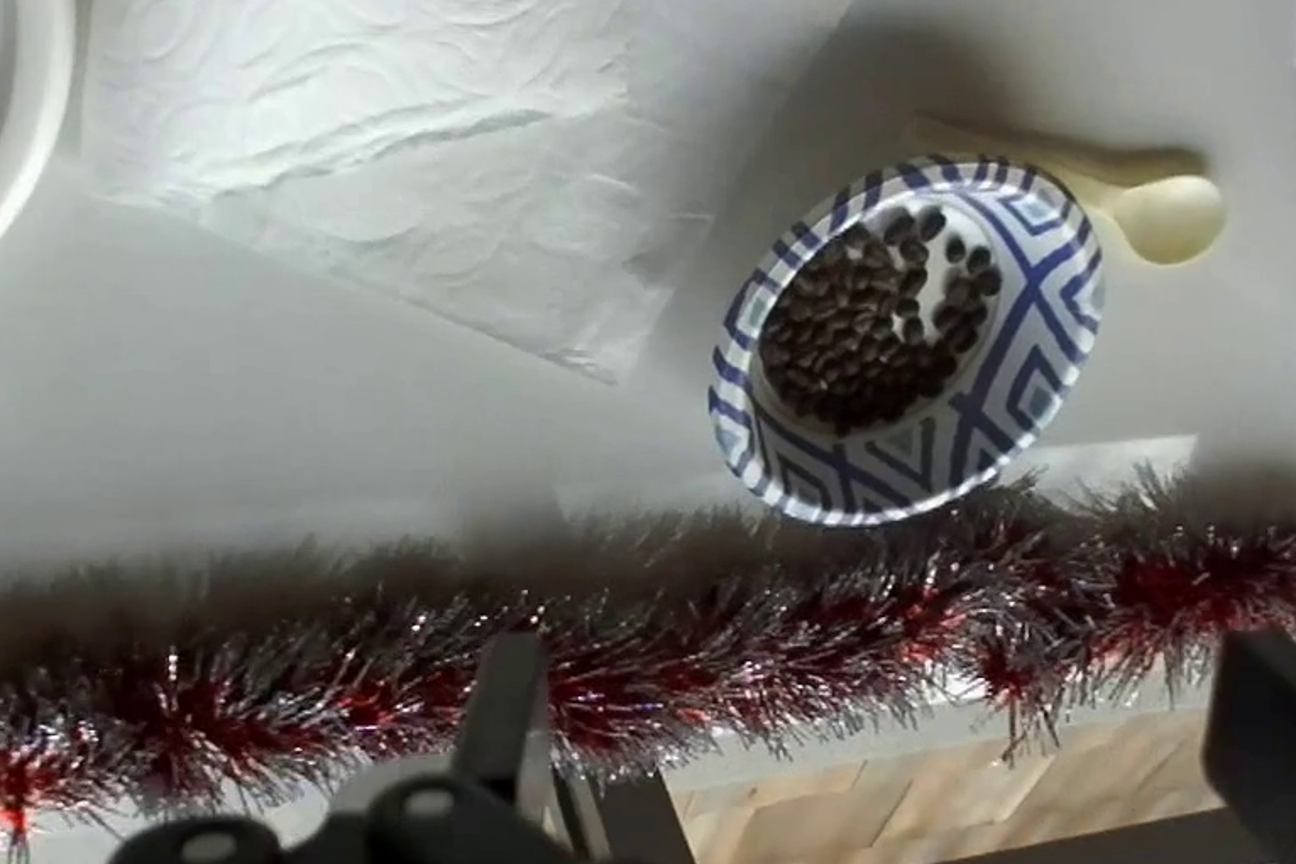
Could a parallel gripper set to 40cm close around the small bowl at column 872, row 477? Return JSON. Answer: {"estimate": true}
